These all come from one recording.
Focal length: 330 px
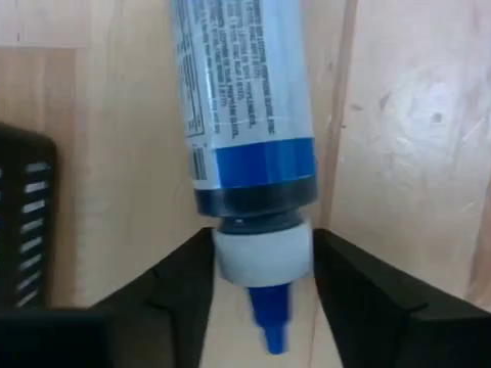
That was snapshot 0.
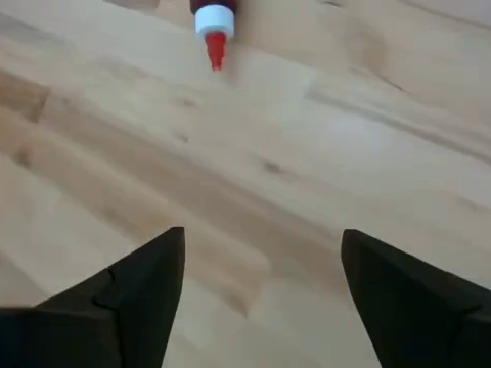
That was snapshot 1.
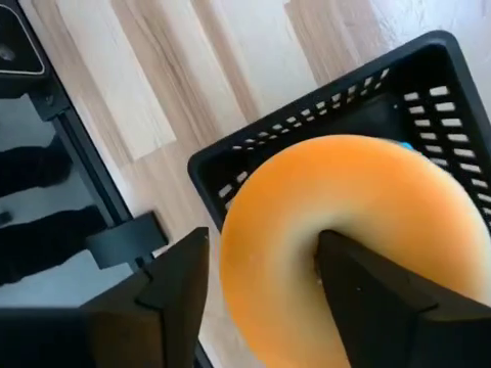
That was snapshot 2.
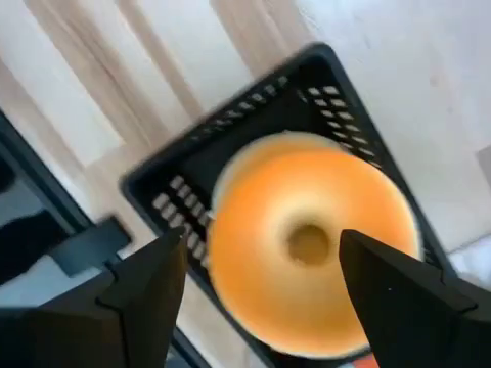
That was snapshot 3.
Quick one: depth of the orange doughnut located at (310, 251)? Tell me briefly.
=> Close to 121 mm.
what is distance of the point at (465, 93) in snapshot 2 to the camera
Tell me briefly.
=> I'd say 120 mm.
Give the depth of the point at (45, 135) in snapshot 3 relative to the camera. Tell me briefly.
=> Around 202 mm.
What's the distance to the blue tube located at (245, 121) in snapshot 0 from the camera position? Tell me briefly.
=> The depth is 81 mm.
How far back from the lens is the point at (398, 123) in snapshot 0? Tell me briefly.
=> The depth is 103 mm.
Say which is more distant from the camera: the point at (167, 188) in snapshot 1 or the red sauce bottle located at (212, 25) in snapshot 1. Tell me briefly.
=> The point at (167, 188) in snapshot 1 is more distant.
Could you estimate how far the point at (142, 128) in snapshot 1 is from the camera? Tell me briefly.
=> That's 272 mm.
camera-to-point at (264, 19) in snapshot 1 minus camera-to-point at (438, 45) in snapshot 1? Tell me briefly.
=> The point at (264, 19) in snapshot 1 is 38 mm farther back.
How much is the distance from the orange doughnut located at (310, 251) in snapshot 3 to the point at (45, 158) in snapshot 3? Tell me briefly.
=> 179 mm or so.
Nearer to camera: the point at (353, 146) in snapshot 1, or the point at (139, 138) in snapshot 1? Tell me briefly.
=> the point at (353, 146) in snapshot 1
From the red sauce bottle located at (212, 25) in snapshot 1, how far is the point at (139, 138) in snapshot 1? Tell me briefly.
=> About 108 mm apart.
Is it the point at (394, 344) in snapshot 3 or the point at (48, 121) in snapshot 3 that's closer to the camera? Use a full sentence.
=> The point at (394, 344) in snapshot 3 is closer to the camera.
